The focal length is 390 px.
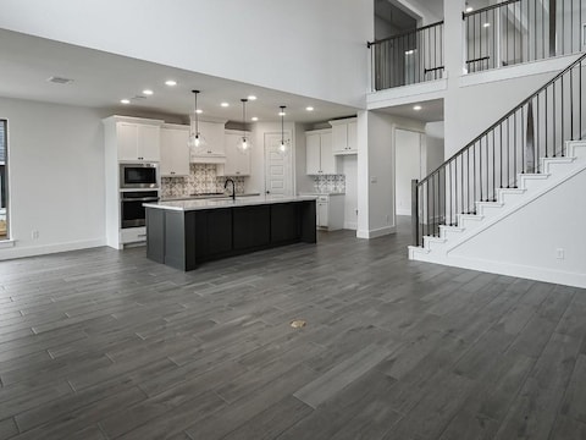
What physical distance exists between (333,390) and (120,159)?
6.43 metres

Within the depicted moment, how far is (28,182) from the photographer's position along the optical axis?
6890 millimetres

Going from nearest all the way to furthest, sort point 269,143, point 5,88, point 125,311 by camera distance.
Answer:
point 125,311 < point 5,88 < point 269,143

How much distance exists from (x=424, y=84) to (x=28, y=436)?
23.2 ft

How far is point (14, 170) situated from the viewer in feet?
22.0

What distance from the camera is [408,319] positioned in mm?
3469

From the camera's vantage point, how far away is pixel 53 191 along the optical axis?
7.17 meters

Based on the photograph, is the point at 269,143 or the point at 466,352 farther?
the point at 269,143

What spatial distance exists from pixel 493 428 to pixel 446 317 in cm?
164

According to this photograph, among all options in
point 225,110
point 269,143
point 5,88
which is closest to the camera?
point 5,88

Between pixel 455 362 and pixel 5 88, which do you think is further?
pixel 5 88

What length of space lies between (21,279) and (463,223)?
6.06 metres

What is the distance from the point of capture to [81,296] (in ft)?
14.5

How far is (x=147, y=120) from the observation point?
755cm

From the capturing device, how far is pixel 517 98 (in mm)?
5832

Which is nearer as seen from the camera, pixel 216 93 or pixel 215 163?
pixel 216 93

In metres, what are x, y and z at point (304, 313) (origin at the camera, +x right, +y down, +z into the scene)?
(0.11, 0.89, 3.69)

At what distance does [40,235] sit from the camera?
23.1 feet

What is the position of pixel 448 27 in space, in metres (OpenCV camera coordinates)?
(2.67, -3.29, 6.57)

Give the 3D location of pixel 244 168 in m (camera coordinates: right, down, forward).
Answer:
(-1.20, -1.30, 9.74)

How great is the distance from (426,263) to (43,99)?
691 cm

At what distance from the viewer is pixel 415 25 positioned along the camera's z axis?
432 inches

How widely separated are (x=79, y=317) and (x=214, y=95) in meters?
4.20
